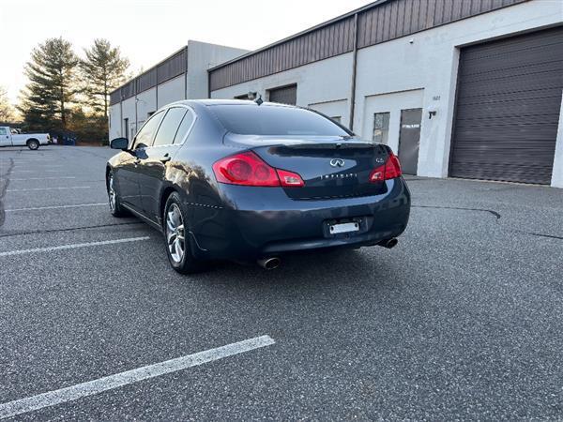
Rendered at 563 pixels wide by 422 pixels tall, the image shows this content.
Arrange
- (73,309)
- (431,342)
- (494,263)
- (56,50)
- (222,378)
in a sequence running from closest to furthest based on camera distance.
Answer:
(222,378) < (431,342) < (73,309) < (494,263) < (56,50)

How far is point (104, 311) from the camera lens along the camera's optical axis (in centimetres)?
281

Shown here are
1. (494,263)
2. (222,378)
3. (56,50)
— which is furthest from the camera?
(56,50)

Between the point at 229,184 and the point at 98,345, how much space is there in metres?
1.28

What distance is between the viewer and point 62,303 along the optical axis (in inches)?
115

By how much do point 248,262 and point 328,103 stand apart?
16028 millimetres

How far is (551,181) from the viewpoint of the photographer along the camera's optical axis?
10500 millimetres

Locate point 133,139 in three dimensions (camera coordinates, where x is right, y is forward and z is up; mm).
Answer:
(-1887, 5250, 916)

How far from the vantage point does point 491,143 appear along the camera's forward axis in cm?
1198

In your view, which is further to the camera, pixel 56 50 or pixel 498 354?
pixel 56 50

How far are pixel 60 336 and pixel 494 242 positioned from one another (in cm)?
437

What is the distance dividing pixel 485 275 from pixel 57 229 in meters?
4.93

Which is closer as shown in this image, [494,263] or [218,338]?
[218,338]

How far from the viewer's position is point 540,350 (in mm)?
2305

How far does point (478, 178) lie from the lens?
494 inches

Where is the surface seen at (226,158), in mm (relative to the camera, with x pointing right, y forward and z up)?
(-392, 2939, 372)

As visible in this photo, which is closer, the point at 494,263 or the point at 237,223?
the point at 237,223

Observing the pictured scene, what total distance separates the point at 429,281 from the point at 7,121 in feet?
257

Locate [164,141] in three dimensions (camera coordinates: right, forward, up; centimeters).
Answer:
(-119, 418, 71)

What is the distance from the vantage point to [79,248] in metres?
4.37

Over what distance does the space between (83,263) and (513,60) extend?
11.9 m

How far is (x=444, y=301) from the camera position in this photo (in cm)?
300

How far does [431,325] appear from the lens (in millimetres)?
2611
